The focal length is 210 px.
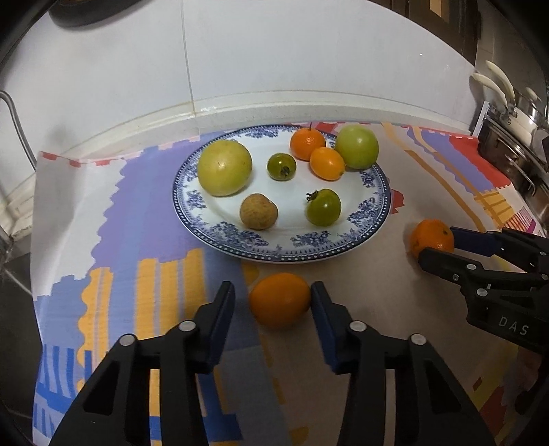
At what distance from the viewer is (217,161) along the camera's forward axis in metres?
0.161

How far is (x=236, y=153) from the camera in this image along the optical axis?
0.163 meters

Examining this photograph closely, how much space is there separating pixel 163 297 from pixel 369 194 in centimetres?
19.5

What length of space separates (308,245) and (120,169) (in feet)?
0.909

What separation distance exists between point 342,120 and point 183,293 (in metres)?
0.328

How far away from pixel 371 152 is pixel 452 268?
138mm

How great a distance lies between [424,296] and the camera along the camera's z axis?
0.127 metres

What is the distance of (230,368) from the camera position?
10.3 cm

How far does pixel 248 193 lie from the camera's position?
19.2cm

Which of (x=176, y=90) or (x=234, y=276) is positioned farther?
(x=176, y=90)

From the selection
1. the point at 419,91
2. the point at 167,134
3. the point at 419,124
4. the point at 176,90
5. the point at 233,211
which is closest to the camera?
the point at 233,211

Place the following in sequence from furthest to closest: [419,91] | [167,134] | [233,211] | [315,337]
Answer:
[419,91]
[167,134]
[233,211]
[315,337]

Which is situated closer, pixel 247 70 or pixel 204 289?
pixel 204 289

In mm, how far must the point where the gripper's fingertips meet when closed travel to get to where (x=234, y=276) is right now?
29

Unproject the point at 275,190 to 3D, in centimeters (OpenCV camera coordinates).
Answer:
(0.3, -4.0, 19.6)

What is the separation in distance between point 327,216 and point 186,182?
13.7cm

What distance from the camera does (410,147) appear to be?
0.287m

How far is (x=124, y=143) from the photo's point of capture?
229 millimetres

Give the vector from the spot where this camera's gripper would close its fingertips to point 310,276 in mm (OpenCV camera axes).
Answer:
(26, -5, 11)

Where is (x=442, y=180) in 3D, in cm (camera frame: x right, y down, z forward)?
(25.1, -7.7, 22.9)

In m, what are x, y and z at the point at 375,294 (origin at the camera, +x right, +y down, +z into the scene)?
(0.073, 0.043, 0.131)

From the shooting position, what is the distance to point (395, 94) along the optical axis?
0.914 ft

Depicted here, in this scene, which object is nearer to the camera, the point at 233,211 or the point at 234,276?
the point at 234,276

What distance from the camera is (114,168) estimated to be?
0.231 m

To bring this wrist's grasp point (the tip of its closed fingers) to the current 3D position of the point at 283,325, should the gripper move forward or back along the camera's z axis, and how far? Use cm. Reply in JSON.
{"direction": "back", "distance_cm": 2.3}

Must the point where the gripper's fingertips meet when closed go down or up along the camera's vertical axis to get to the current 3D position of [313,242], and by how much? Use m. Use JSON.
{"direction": "up", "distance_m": 0.028}

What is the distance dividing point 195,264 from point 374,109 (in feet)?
1.186
